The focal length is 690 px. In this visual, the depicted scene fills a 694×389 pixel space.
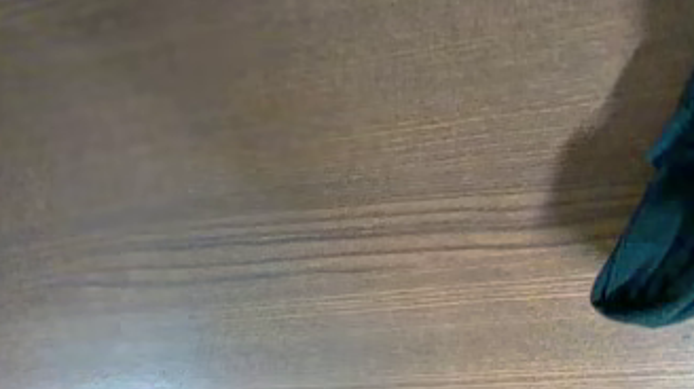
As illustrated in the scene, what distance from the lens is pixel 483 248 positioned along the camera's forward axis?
352mm

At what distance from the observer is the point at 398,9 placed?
0.352 m

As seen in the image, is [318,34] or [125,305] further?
[125,305]

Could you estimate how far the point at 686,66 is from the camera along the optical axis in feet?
0.992

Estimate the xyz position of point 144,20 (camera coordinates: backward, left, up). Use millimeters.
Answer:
(-408, 111, 98)

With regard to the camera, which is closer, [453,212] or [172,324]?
[453,212]

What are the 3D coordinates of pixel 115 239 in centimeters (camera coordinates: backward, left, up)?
(-43.8, 13.6, -2.8)

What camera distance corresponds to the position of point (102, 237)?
0.441m

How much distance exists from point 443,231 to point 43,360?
0.283m

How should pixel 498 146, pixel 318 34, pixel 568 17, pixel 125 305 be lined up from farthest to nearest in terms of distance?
pixel 125 305 → pixel 318 34 → pixel 498 146 → pixel 568 17

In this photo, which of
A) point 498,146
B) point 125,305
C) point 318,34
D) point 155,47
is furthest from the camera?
point 125,305

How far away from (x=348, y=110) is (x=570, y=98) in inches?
4.58

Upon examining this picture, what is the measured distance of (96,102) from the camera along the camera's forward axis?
1.406 ft

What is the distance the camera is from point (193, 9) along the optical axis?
396 mm

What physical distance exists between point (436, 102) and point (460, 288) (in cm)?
9.8

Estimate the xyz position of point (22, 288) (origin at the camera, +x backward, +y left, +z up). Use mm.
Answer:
(-470, 203, -60)

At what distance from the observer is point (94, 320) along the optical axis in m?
0.453

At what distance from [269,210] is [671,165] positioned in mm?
216

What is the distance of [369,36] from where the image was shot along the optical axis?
0.360m

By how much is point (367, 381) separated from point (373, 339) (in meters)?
0.026

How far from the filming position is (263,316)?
0.407 meters

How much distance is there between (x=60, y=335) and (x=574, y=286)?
0.324 m

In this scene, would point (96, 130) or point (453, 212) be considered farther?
point (96, 130)
